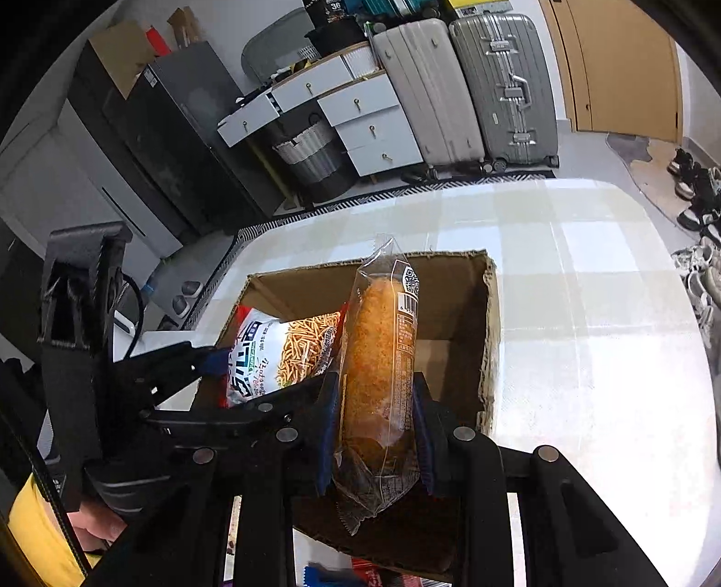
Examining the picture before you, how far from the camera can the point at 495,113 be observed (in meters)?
0.997

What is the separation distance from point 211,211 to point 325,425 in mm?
2400

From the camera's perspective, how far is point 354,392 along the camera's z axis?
0.099 m

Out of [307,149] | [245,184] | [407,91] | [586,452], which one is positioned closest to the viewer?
[586,452]

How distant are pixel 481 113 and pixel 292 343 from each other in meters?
1.370

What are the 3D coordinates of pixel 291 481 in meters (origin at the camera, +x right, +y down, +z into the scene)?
(-0.018, 0.047, 0.058)

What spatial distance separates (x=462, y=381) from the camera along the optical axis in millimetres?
208

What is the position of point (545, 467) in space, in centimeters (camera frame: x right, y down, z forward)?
(4.8, 4.5, 5.2)

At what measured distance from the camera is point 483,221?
1.048 ft

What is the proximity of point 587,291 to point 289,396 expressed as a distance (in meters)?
0.268

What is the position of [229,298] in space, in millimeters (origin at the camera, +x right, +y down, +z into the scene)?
(-233, 6, 463)

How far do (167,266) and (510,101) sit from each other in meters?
3.363

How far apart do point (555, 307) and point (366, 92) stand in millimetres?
1325

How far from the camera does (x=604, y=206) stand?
0.248 meters

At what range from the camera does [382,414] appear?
92 millimetres

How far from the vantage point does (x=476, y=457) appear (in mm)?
60

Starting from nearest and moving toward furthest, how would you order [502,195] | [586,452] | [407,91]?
[586,452] < [502,195] < [407,91]

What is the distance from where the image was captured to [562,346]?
0.190m

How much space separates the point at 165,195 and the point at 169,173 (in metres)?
0.348

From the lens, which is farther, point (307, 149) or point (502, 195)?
point (307, 149)

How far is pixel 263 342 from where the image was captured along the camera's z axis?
0.159 metres

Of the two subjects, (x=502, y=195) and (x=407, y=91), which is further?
(x=407, y=91)

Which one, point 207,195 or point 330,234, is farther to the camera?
point 207,195
